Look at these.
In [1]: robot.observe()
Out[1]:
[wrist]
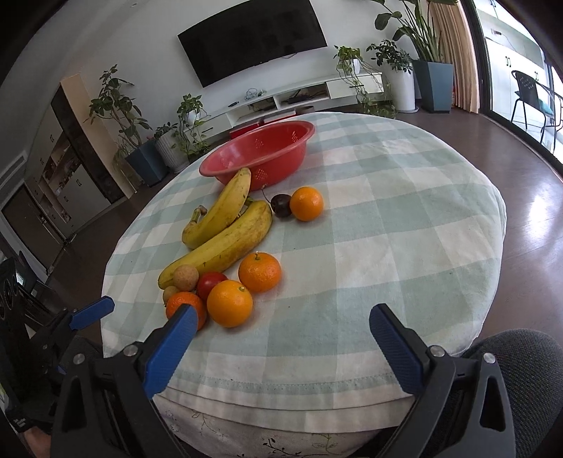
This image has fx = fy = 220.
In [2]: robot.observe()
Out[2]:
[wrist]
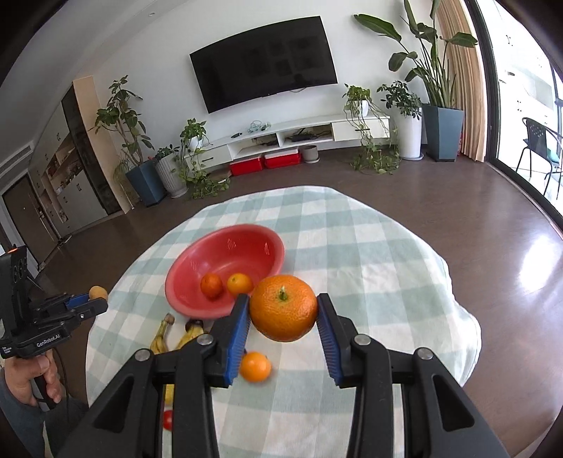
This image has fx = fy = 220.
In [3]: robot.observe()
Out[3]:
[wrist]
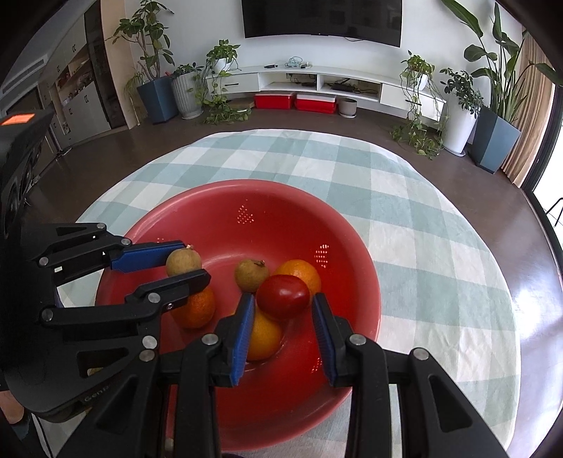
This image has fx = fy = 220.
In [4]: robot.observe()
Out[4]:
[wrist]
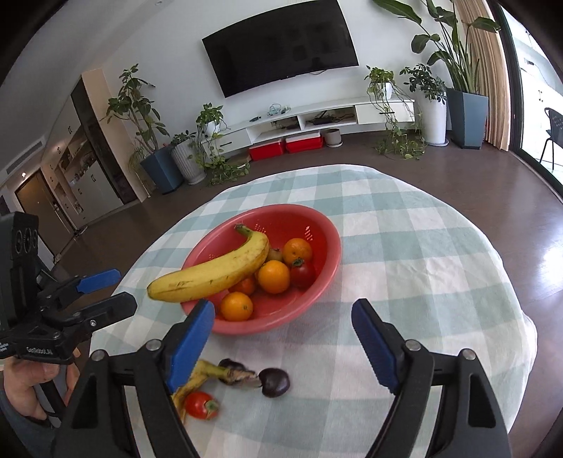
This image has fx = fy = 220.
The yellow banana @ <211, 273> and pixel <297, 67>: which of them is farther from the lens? pixel <297, 67>
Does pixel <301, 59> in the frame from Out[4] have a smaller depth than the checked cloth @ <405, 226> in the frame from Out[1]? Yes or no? no
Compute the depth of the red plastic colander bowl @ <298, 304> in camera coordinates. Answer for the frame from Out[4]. approx. 17.3 cm
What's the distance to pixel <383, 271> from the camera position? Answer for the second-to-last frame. approx. 18.2 cm
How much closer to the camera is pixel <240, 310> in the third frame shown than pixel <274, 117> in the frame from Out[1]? 177.0 cm
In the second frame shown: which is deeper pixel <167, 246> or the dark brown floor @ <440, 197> the dark brown floor @ <440, 197>
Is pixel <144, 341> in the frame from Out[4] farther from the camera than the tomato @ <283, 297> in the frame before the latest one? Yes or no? yes
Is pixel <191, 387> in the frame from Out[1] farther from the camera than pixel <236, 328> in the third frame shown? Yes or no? yes
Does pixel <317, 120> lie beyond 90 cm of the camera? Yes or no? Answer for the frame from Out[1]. no
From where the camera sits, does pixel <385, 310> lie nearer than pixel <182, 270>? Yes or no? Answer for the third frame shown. no
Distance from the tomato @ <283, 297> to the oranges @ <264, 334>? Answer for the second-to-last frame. approx. 2.9 cm
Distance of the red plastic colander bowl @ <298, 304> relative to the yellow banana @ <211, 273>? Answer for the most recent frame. approx. 9.3 cm
